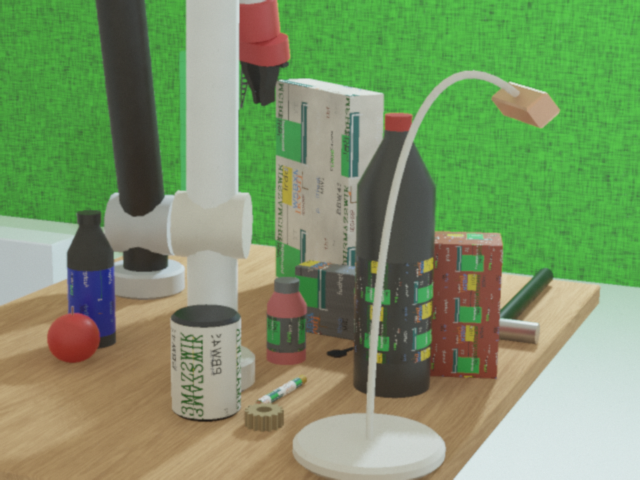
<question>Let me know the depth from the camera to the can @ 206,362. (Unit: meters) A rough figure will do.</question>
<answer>1.3 m, roughly.</answer>
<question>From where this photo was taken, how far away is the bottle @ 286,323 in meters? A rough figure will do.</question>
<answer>Looks like 1.5 m.</answer>
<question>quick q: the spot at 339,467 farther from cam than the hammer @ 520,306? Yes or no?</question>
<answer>no</answer>
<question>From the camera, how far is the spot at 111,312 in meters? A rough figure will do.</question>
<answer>I'd say 1.6 m.</answer>
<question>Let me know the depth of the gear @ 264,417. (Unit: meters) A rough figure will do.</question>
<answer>The gear @ 264,417 sits about 1.3 m away.</answer>
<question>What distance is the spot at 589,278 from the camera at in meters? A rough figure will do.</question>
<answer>The camera is 4.6 m from the spot at 589,278.</answer>
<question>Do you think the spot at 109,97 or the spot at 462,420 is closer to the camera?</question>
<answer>The spot at 462,420.</answer>
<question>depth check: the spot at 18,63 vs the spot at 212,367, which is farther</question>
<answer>The spot at 18,63 sits farther back.</answer>
